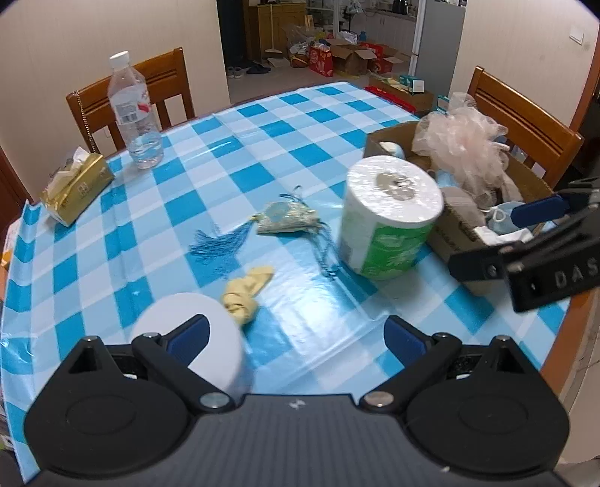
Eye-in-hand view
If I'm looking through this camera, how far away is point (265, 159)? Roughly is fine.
45 cm.
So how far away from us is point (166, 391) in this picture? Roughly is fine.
6 cm.
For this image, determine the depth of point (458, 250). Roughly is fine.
29 cm.
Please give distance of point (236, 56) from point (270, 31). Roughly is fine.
63 cm.
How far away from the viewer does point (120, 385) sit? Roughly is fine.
6 cm.
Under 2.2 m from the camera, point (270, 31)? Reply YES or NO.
NO.
